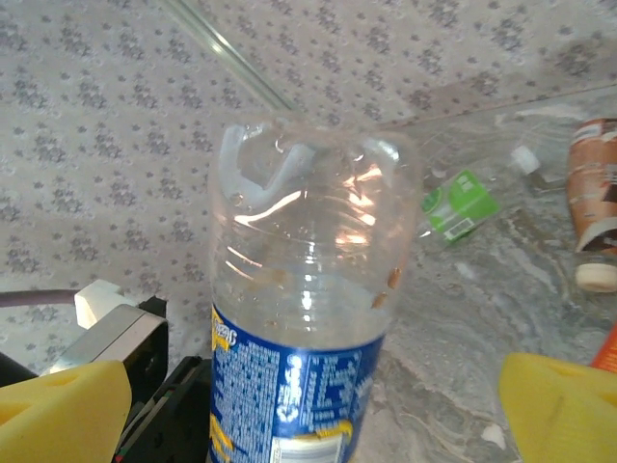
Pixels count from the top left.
**If a vertical line is drawn on the image halfway between the green-labelled bottle at [458, 204] and the brown-labelled bottle at [593, 193], is the green-labelled bottle at [458, 204] to its right or left? Format: JSON**
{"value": "left"}

**Would light from a torch held at the green-labelled bottle at [458, 204] have to travel right or left across the picture to reach the brown-labelled bottle at [593, 193]? Format: JSON**
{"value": "right"}

